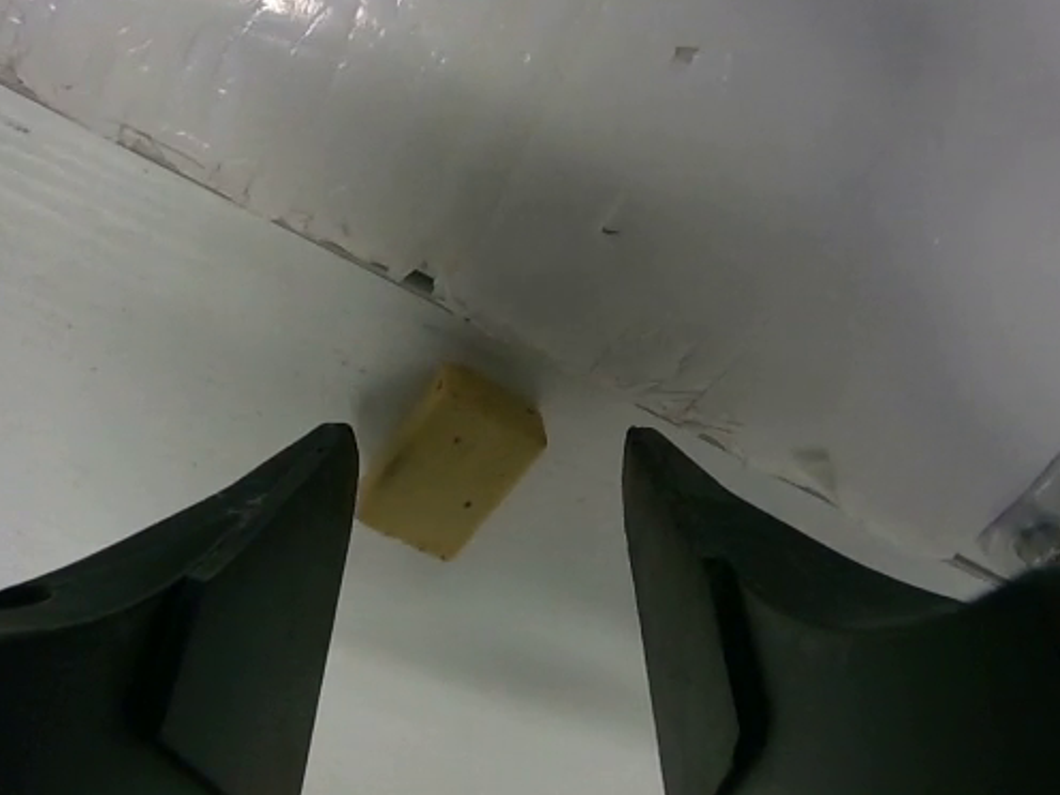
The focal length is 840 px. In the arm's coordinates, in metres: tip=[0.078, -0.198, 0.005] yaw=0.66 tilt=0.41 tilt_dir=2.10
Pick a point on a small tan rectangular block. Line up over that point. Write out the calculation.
Small tan rectangular block: pixel (473, 437)
Where the gripper would land: (485, 442)
Error right in the picture ≈ -0.002 m
Error up in the picture ≈ 0.003 m
Picture right, in the arm's axes = (cos(yaw), sin(yaw)) = (cos(0.66), sin(0.66)) = (0.790, 0.613)
Picture up, in the arm's axes = (-sin(yaw), cos(yaw)) = (-0.613, 0.790)
Move = error right × picture right + error up × picture up = -0.002 × (0.790, 0.613) + 0.003 × (-0.613, 0.790) = (-0.003, 0.001) m
Target = tip + move = (0.078, -0.198) + (-0.003, 0.001) = (0.075, -0.197) m
Length of the move = √((-0.003)² + 0.001²) = 0.003 m
Lined up to begin with (within 0.02 m)? 0.003 < 0.02, so yes
